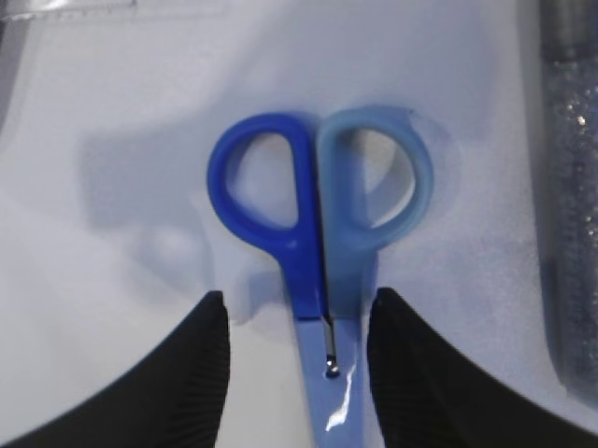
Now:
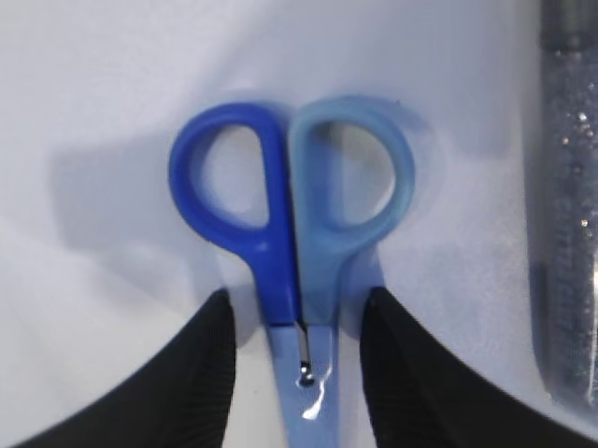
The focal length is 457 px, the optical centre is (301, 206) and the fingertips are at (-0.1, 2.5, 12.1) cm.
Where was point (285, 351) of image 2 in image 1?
[312, 344]
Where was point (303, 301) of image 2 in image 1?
[329, 297]
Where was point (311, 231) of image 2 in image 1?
[336, 230]
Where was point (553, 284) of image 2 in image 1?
[563, 277]
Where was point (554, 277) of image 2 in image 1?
[563, 271]
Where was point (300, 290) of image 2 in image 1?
[326, 286]
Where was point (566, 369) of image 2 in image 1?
[578, 360]
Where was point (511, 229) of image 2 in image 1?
[521, 227]
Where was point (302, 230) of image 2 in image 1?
[328, 229]
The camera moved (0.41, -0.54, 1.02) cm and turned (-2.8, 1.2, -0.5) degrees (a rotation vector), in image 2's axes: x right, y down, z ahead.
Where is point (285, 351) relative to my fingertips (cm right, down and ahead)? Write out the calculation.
Match in image 1: (312, 344)
Lens distortion: small
Without the rotation = (312, 344) rotated by (2.8, -1.2, 0.5) degrees = (301, 320)
Shift in y = 320 - 351 = -31 px
Pixels from centre = 320 - 206 = 114 px
Depth = (focal length * move down - pixels from centre * move ahead) / shift = (457 * (-0.54) - 114 * 1.02) / (-31) = (-246.78 - 116.28) / (-31) = -363.06 / (-31) = 11.7 cm
Right of the camera = (x - centre x) * depth / focal length = (285 - 301) * 11.7 / 457 = -0.4 cm
Down from the camera = (y - centre y) * depth / focal length = (351 - 206) * 11.7 / 457 = 3.7 cm
From the fingertips = (right, down, depth) - fingertips = (-0.4, 3.7, 11.7) - (-0.1, 2.5, 12.1) = (-0.3, 1.2, -0.4) cm
Between the fingers? yes
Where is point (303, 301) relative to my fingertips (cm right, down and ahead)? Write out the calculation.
Match in image 1: (329, 297)
Lens distortion: small
Without the rotation = (329, 297) rotated by (2.8, -1.2, 0.5) degrees = (319, 274)
Shift in y = 274 - 301 = -27 px
Pixels from centre = 274 - 206 = 68 px
Depth = (focal length * move down - pixels from centre * move ahead) / shift = (457 * (-0.54) - 68 * 1.02) / (-27) = (-246.78 - 69.36) / (-27) = -316.14 / (-27) = 11.7 cm
Right of the camera = (x - centre x) * depth / focal length = (303 - 301) * 11.7 / 457 = 0.1 cm
Down from the camera = (y - centre y) * depth / focal length = (301 - 206) * 11.7 / 457 = 2.4 cm
From the fingertips = (right, down, depth) - fingertips = (0.1, 2.4, 11.7) - (-0.1, 2.5, 12.1) = (0.2, -0.1, -0.4) cm
Between the fingers? yes
